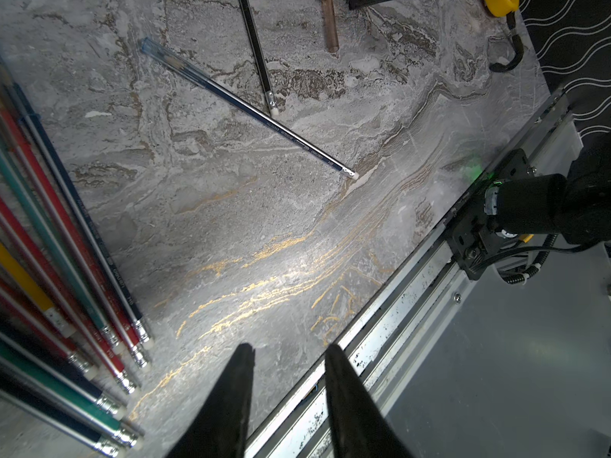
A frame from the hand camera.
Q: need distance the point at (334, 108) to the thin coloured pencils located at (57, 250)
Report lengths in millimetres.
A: I get 234 mm.
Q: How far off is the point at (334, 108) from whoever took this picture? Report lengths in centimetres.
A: I'd estimate 24.3 cm.
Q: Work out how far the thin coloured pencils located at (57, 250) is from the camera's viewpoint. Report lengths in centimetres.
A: Somewhere near 14.5 cm.
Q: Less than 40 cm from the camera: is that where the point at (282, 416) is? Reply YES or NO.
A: YES
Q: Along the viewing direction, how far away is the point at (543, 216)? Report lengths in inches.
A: Depth: 11.2 in.
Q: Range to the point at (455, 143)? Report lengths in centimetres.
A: Approximately 32.4 cm.
